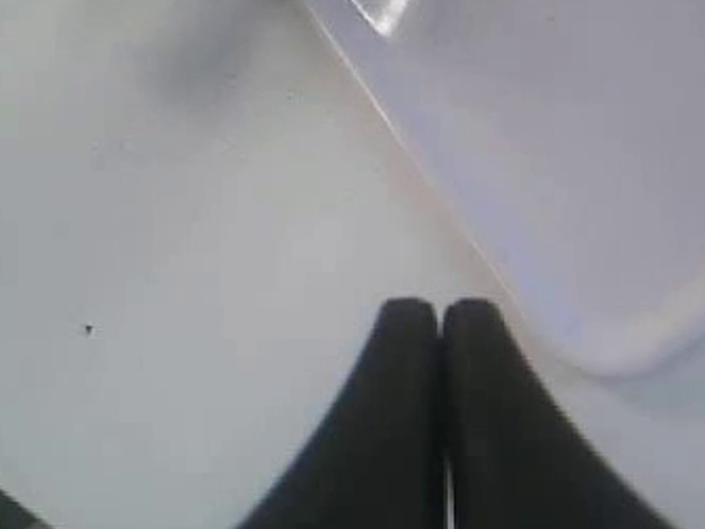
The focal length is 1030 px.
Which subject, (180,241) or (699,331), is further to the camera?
(180,241)

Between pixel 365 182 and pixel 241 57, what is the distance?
3.58 inches

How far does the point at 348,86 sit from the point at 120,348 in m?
0.15

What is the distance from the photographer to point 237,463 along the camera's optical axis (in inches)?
17.50

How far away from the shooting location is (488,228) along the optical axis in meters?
0.43

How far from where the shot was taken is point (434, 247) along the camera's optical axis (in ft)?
1.44

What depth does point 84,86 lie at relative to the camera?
1.666 ft

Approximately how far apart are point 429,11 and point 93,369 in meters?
0.22

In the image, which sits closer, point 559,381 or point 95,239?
point 559,381

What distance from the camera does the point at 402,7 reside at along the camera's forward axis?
466 millimetres

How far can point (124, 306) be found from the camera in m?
0.48

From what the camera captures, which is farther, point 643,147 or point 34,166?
point 34,166

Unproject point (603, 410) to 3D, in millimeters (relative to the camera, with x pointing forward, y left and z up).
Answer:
(405, -98, -57)

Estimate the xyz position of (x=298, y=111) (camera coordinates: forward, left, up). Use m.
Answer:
(0.471, 0.025, 0.070)

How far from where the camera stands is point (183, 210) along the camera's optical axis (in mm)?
478

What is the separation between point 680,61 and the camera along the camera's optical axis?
42.3 centimetres

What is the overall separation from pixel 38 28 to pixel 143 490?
0.770ft

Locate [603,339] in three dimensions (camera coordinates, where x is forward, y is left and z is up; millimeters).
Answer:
(409, -100, -30)

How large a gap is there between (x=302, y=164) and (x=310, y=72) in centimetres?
4.5

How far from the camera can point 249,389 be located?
45.0 centimetres

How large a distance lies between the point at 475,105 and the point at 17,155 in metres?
0.23
